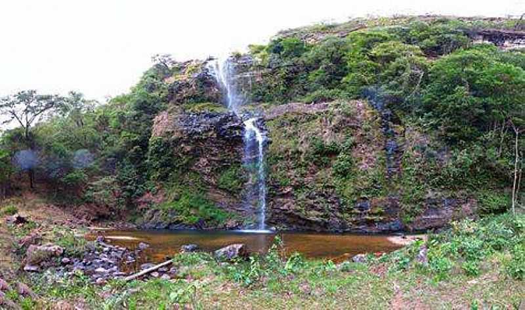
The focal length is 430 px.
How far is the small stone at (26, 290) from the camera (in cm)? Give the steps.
Edge pixels: (17, 282), (34, 297)
True size ~ 39.9 cm
Size in the image = sqrt((34 - 17)**2 + (297 - 282)**2) = 23 px
Depth = focal length * true size / size in the image = 430 * 39.9 / 23 = 746.0 cm
